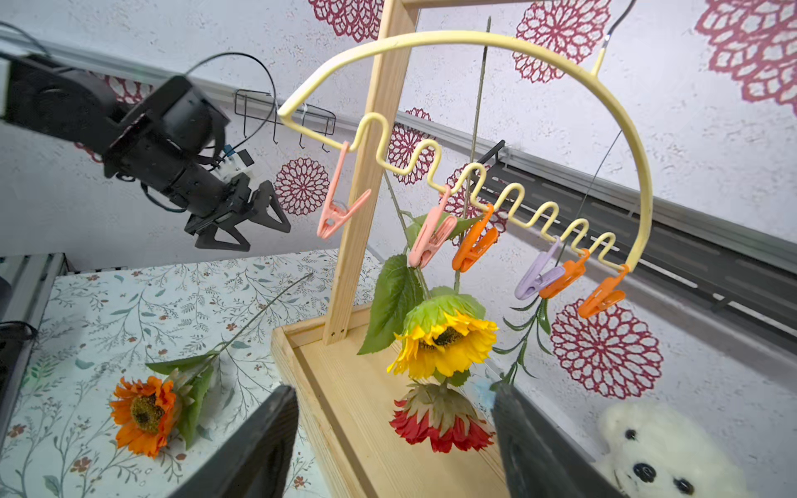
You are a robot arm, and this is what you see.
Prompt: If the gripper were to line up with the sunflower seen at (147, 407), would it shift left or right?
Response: left

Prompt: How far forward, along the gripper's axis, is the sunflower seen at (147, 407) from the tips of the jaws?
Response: 6.3 in

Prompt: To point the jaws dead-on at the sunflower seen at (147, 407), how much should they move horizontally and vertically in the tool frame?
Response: left: 12.1 in, down: 9.3 in

